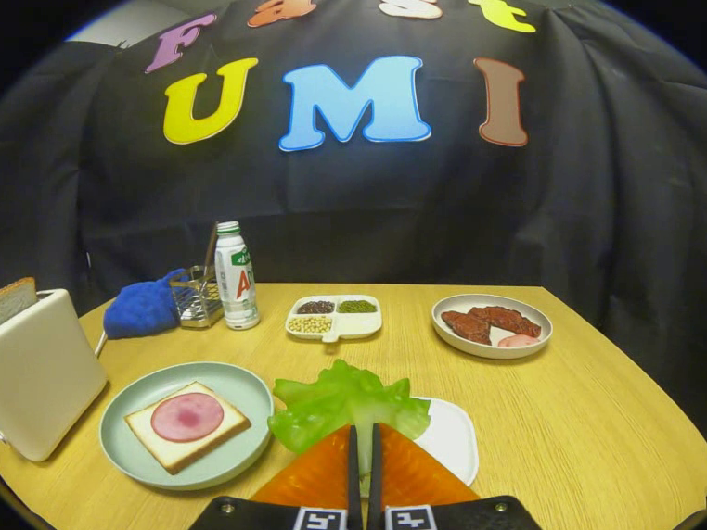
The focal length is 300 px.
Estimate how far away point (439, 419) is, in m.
0.297
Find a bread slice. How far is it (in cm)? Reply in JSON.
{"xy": [176, 455], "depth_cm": 21.2}
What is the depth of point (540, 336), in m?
0.452
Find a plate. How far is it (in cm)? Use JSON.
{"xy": [460, 302], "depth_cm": 61.1}
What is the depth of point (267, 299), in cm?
68.8
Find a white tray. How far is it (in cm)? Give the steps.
Position in the image: (353, 325)
Opposite edges: (286, 318), (381, 318)
Apparent size = 381 - 286 = 95 px
True size ~ 17.7 cm
Depth = focal length * true size / apparent size = 300 * 17.7 / 95 = 55.9 cm
